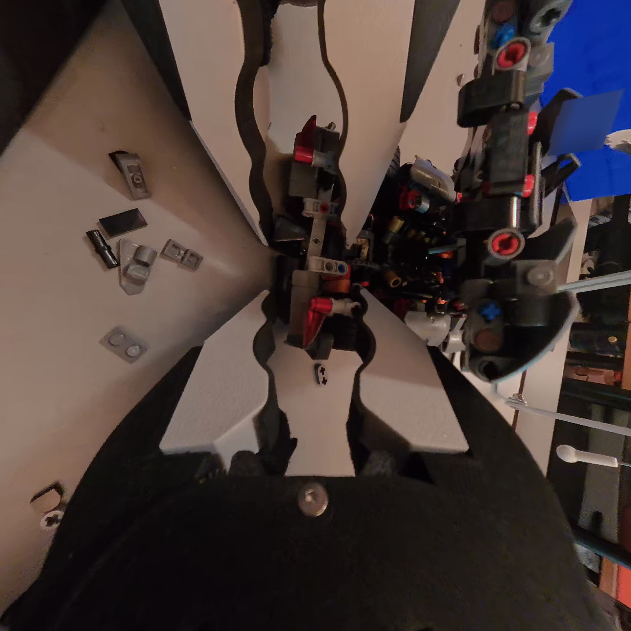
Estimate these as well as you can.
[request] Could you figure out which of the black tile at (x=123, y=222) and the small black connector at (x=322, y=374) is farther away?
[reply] the small black connector
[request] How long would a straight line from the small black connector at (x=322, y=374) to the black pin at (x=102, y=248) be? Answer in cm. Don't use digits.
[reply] thirteen centimetres
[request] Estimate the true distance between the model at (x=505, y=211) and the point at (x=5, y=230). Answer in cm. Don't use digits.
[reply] seventeen centimetres
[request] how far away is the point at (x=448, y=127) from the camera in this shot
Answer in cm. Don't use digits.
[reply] twenty-five centimetres
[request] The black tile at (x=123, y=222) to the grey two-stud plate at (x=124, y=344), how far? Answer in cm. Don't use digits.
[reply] five centimetres
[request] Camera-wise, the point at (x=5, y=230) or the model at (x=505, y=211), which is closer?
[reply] the model at (x=505, y=211)
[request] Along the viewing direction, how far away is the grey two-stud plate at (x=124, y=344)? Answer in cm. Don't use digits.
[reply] twelve centimetres
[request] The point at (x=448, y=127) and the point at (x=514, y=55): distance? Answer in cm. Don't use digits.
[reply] twenty-three centimetres
